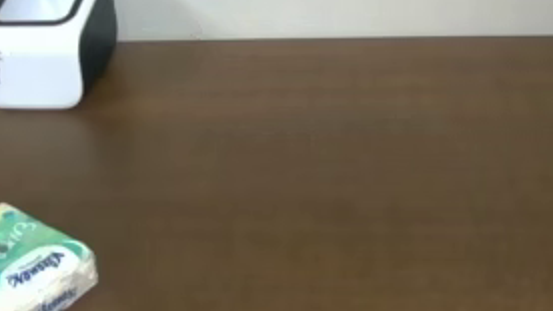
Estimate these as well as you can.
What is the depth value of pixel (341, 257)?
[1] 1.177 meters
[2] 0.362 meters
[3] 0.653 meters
[2]
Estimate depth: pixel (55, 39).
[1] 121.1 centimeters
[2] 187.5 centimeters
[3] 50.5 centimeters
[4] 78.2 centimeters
[3]
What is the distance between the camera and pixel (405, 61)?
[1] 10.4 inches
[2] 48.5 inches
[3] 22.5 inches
[3]
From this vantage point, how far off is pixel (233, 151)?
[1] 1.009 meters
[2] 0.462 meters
[2]
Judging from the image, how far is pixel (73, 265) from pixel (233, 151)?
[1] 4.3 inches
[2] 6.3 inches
[2]
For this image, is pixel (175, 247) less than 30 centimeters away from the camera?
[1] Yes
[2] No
[2]
